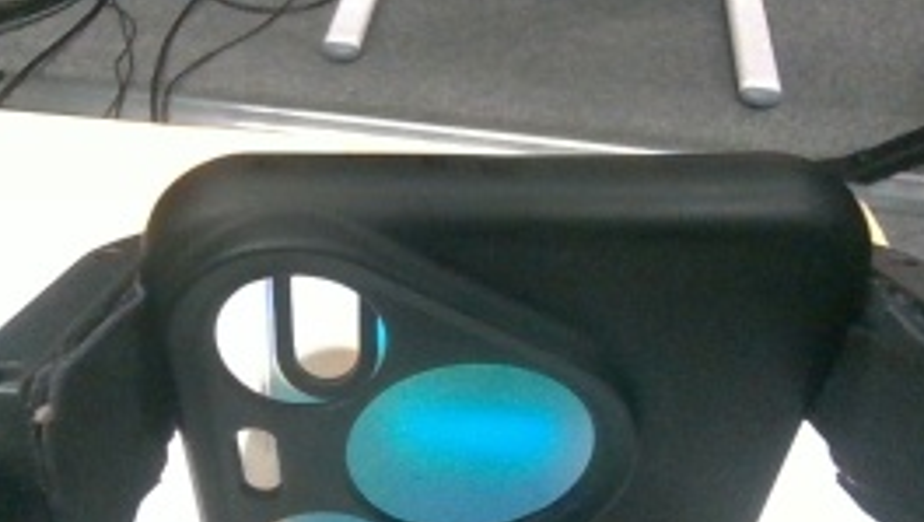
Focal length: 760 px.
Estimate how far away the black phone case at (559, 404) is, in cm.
8.4
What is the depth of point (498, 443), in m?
0.09
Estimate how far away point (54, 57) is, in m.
1.42
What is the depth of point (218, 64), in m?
1.41
